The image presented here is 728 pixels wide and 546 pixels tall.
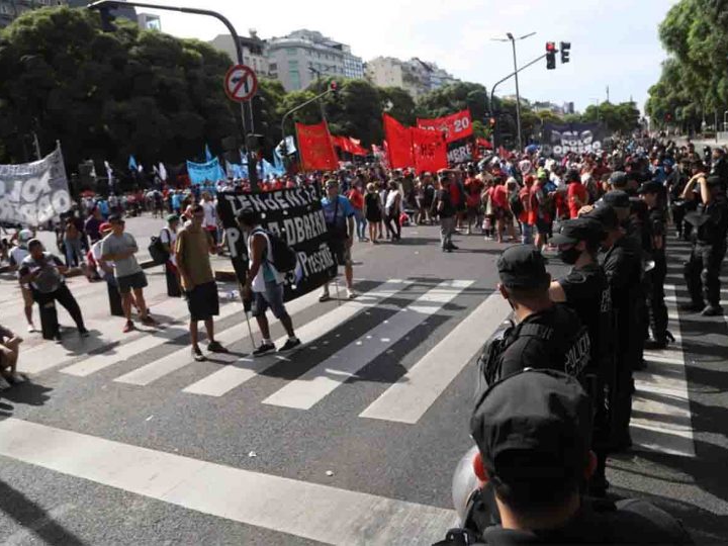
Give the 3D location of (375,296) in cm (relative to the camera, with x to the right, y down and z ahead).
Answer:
(19, 38, 1010)

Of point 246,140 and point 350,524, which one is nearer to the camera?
point 350,524

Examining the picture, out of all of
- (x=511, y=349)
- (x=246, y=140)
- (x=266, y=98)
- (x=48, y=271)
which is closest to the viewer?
(x=511, y=349)

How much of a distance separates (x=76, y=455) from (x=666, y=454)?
458 cm

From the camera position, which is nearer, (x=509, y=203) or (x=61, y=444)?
(x=61, y=444)

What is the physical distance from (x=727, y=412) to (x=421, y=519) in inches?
112

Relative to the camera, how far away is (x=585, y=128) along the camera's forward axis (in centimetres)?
2540

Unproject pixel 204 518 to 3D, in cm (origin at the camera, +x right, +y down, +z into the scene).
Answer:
(-103, 158, 406)

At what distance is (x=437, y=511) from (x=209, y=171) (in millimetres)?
27787

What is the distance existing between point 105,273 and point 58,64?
43128 millimetres

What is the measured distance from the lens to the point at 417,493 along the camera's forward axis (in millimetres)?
4160

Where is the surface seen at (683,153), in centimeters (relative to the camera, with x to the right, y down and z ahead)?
(931, -350, 1824)

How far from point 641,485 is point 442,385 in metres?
2.30

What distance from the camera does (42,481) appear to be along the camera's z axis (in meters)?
4.75

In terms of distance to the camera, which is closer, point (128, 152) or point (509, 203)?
point (509, 203)

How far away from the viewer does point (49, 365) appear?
7806 millimetres

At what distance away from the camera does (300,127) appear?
16567 millimetres

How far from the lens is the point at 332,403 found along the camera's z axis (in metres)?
5.86

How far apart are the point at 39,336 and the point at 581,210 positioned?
25.7 feet

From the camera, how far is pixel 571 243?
3.82m

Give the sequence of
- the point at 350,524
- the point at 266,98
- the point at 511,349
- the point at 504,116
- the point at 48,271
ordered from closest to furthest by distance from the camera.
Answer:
the point at 511,349 < the point at 350,524 < the point at 48,271 < the point at 504,116 < the point at 266,98

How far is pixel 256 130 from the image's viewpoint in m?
13.2

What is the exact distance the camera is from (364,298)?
10.0m
